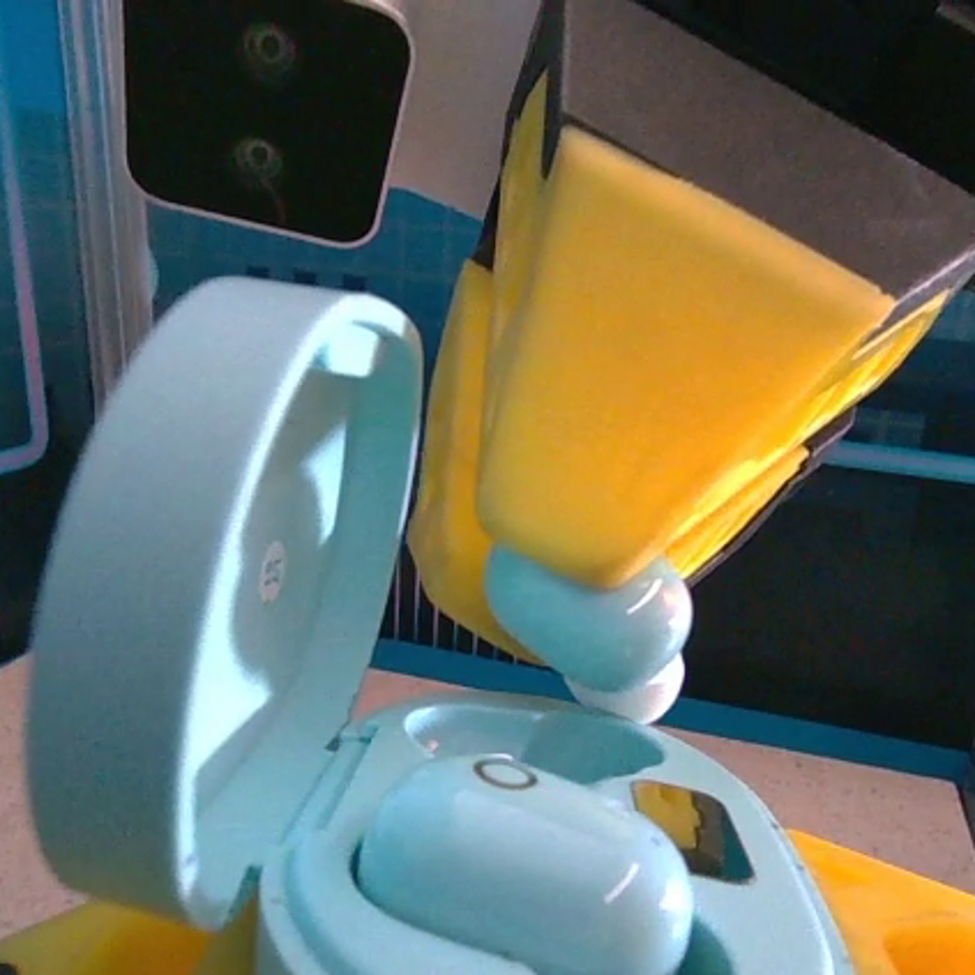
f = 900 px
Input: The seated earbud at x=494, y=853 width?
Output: About 0.012 metres.
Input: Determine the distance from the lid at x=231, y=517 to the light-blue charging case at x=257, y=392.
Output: About 0.007 metres.
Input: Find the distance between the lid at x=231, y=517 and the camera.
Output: About 0.047 metres.
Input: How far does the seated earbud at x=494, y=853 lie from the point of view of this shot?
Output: About 0.055 metres.
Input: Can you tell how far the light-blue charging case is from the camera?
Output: About 0.049 metres.
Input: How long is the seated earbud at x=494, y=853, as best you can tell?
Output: About 0.021 metres.
